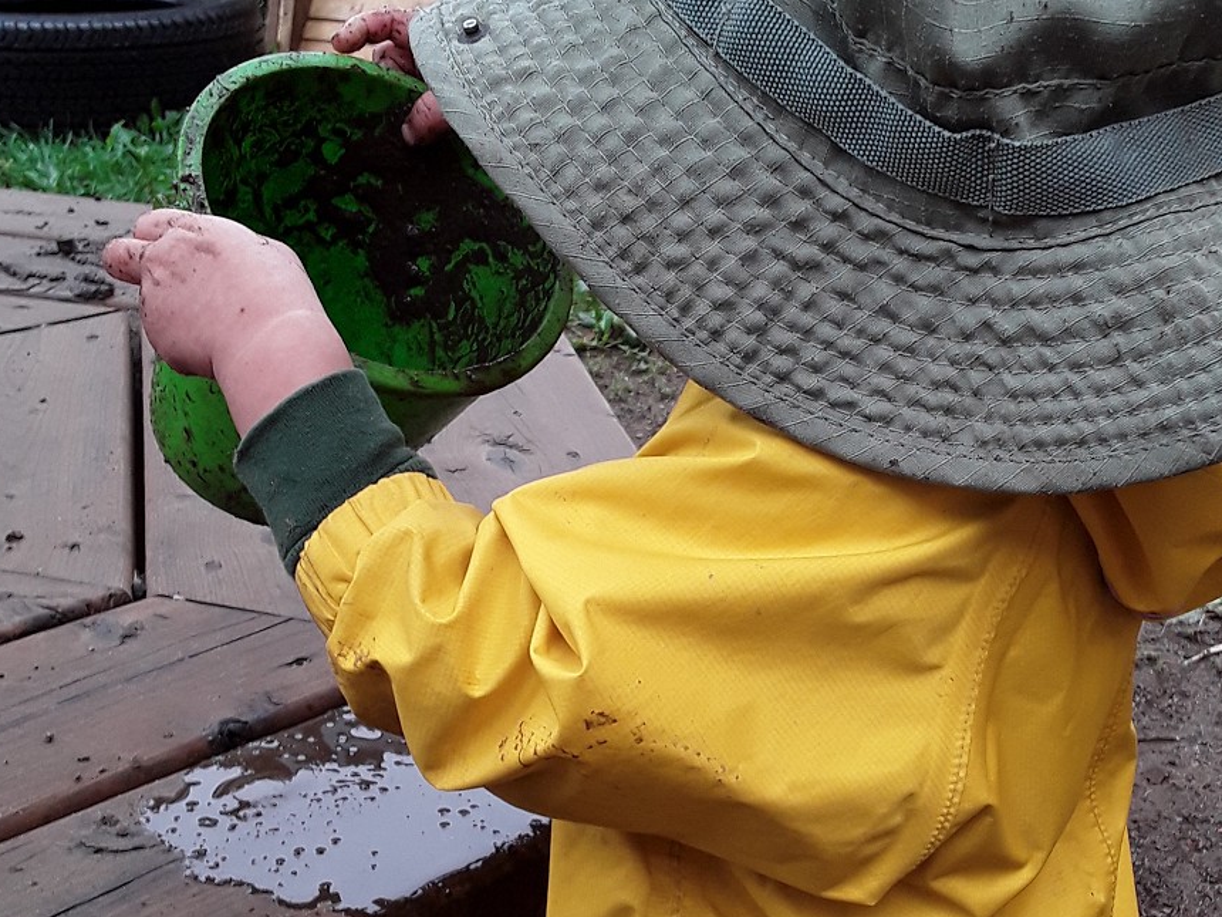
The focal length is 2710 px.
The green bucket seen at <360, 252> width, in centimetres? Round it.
Somewhere near 17 cm.
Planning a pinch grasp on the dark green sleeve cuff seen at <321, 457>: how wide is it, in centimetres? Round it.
Something like 5 cm.
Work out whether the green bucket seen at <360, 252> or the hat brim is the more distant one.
The green bucket is more distant.
